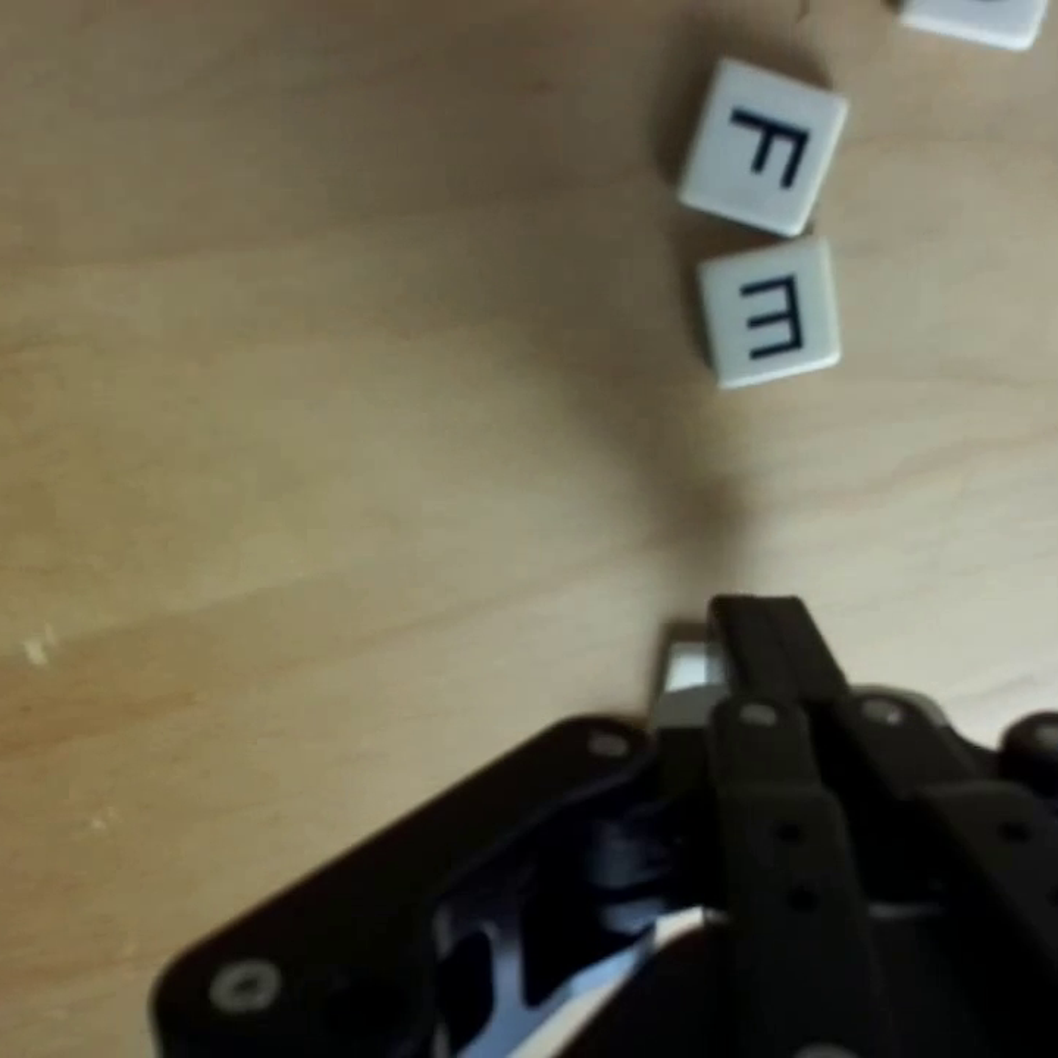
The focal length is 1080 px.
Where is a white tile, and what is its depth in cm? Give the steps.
Pixel: (769, 130)
Edge pixels: (698, 129), (826, 171)
Apparent size = √((826 − 698)² + (171 − 129)²) = 135 px
Real size ≈ 1.9 cm
Distance = focal length × real size / apparent size = 1080 × 1.9 / 135 = 15.2 cm
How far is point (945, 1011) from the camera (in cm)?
8.5
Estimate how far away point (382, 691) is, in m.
0.185
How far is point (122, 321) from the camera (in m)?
0.155
